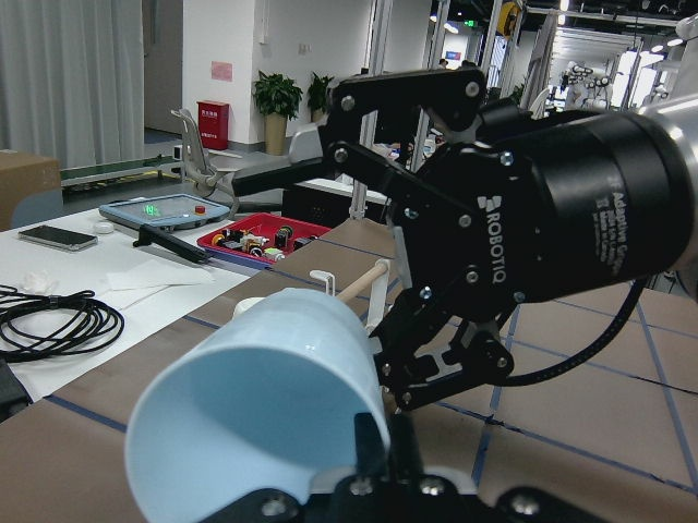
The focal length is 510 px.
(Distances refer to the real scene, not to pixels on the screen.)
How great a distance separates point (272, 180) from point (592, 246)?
131mm

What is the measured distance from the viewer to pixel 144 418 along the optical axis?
147 mm

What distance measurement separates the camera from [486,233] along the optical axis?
0.704 ft

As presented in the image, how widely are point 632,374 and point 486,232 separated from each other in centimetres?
72.6

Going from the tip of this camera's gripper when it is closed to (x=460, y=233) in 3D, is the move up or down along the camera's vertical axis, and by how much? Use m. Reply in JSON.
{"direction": "up", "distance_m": 0.070}

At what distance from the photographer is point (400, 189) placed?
203 millimetres

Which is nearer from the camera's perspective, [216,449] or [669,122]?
[216,449]

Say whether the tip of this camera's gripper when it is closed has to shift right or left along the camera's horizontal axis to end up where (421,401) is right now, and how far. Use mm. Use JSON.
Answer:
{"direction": "right", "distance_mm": 21}

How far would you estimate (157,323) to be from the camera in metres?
0.904

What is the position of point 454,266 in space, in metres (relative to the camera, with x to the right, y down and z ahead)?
(0.044, 0.001, 0.220)

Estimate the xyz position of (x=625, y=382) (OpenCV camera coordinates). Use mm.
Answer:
(418, 183, 772)

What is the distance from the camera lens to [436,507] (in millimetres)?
107

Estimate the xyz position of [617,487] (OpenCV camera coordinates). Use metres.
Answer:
(0.298, 0.251, 0.564)

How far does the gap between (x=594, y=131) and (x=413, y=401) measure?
0.472ft

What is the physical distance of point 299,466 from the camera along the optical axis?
19.0cm

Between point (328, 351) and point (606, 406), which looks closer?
point (328, 351)

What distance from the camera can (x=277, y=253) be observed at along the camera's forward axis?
119.2 centimetres

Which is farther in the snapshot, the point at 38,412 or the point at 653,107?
the point at 38,412

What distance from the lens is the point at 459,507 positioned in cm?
10.7

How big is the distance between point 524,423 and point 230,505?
0.615 meters

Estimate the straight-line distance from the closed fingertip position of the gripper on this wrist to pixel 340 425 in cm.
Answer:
4.3

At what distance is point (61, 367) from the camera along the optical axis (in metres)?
0.754

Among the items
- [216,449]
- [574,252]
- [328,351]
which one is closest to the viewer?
[328,351]

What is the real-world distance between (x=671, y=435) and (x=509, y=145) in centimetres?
63.9

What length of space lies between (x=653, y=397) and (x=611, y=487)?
248 millimetres

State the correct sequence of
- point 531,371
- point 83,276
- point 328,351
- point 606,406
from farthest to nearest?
point 83,276 > point 531,371 > point 606,406 > point 328,351

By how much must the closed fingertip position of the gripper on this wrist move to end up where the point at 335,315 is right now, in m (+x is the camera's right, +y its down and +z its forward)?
(-0.019, -0.038, 0.031)
